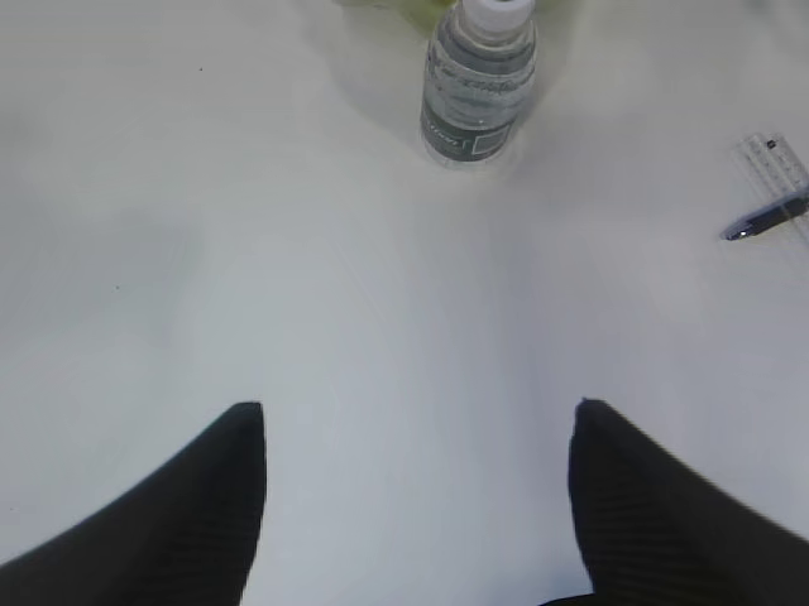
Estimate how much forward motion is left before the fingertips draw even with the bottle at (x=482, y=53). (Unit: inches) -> Approx. 8.5 in.
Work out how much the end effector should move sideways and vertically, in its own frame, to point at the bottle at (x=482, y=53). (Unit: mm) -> Aligning the claw with the bottle at (x=482, y=53) in the gripper frame takes 32 mm right and 68 mm up.
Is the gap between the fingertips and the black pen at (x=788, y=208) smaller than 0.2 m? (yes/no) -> no
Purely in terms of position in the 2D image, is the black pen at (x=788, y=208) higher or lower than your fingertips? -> The black pen at (x=788, y=208) is higher in the 2D image.
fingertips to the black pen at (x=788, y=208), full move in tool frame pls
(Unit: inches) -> Move 10.0 in right, 1.3 in down and 12.4 in forward.
